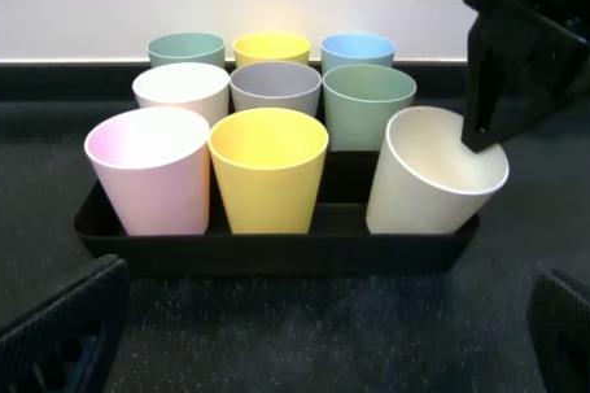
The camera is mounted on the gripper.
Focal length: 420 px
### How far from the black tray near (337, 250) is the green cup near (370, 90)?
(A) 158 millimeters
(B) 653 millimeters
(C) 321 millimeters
A

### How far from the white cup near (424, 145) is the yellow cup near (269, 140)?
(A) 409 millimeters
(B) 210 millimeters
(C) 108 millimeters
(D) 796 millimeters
C

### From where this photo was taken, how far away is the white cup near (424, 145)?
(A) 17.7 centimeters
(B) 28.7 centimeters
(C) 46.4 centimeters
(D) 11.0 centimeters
B

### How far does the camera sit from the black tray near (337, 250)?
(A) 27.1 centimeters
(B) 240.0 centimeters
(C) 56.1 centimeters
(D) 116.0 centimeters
A

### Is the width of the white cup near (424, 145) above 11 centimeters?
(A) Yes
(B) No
B

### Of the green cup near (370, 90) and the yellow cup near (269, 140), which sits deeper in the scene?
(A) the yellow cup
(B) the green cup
B

